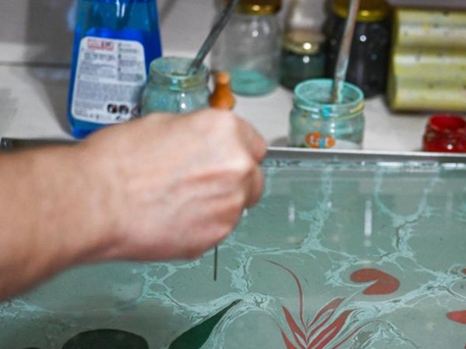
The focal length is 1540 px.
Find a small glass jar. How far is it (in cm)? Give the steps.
Position in the image: (327, 117)
Endpoints: (289, 113), (364, 121)
Apparent span = √((364 - 289)² + (121 - 113)²) = 75 px
True span ≈ 6.7 cm
Distance = focal length × true span / apparent span = 1540 × 6.7 / 75 = 137.6 cm
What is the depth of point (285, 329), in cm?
114.5
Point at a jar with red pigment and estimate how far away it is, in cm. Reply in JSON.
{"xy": [447, 134], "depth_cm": 140.3}
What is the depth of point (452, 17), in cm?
150.5
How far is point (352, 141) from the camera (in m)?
1.388
